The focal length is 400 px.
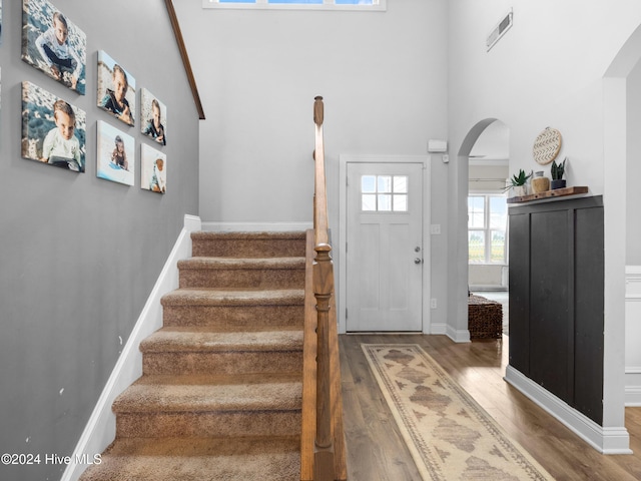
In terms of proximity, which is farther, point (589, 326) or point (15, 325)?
point (589, 326)

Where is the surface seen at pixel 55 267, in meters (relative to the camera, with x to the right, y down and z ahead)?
(-0.96, 0.10, 1.43)

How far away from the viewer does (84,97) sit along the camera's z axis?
1.64 m

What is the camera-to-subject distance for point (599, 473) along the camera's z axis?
6.37ft

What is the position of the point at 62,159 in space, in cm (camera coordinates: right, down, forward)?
(-95, -30, 146)

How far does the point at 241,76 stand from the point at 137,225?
2.86 meters

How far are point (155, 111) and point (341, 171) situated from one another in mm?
2482

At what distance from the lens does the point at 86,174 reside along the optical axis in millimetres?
1654

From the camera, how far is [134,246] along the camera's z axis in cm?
207

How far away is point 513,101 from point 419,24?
198cm

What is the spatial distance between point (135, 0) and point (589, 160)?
8.75ft

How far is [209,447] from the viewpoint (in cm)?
174

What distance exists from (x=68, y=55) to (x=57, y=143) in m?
0.36

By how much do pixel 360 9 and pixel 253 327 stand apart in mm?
3860

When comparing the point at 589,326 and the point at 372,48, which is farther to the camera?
the point at 372,48

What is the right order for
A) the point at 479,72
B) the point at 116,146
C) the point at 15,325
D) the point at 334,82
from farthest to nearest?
the point at 334,82, the point at 479,72, the point at 116,146, the point at 15,325

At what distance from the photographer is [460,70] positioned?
13.8ft

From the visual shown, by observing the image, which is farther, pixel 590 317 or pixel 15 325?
pixel 590 317

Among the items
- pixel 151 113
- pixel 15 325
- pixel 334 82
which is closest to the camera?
pixel 15 325

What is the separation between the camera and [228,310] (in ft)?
7.64

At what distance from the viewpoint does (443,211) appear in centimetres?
459

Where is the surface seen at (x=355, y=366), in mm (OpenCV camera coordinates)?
(302, 1099, 3465)

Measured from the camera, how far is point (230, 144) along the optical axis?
437 centimetres
